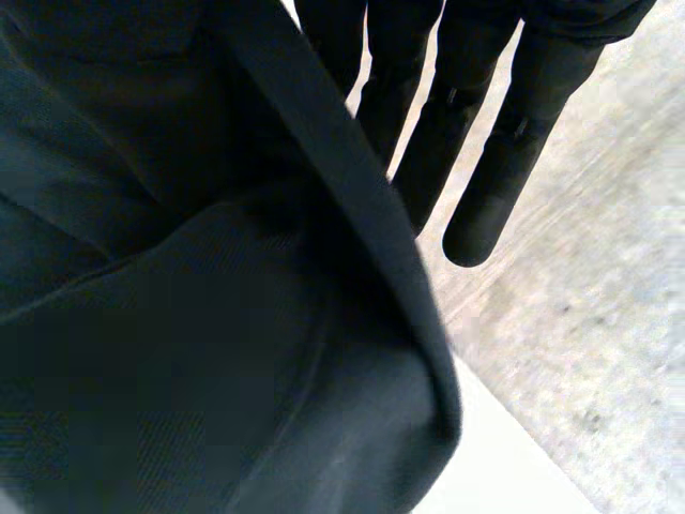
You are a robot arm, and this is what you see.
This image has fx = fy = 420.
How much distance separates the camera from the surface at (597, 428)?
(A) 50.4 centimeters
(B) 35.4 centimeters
(A) 50.4 centimeters
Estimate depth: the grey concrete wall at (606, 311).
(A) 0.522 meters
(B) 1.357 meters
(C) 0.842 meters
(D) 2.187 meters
(A) 0.522 meters
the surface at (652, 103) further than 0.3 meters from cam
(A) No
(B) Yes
(B) Yes
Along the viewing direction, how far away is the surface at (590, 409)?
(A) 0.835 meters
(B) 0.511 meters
(B) 0.511 meters
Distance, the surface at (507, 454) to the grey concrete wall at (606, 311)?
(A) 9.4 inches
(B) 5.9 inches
(A) 9.4 inches
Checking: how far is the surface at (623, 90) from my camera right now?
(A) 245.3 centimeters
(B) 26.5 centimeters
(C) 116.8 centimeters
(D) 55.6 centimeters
(D) 55.6 centimeters
